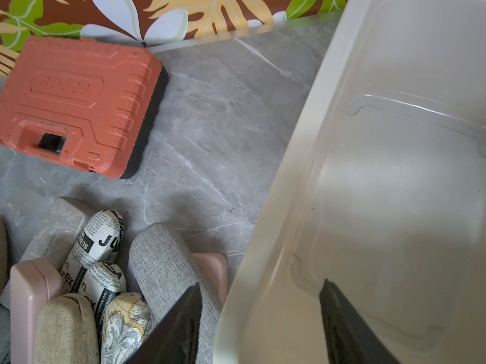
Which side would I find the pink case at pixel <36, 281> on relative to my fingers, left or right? left
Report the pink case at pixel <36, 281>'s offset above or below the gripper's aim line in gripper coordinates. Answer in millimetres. 112 mm down
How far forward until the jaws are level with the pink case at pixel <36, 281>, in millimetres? about 97 mm
